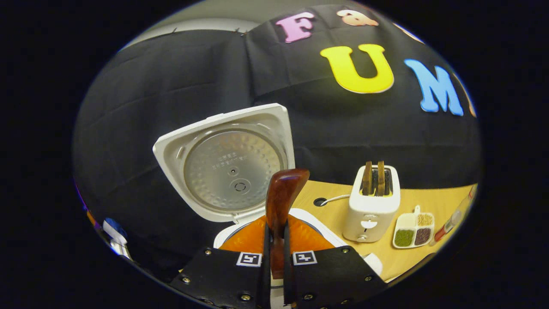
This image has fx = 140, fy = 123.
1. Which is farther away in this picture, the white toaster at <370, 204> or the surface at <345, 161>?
surface at <345, 161>
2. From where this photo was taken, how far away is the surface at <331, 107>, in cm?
58.7
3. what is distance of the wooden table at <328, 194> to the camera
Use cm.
53.0
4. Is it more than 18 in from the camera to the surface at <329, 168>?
Yes
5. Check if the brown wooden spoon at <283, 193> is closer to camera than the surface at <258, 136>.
Yes
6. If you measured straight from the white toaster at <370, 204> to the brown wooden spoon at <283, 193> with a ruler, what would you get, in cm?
23.1
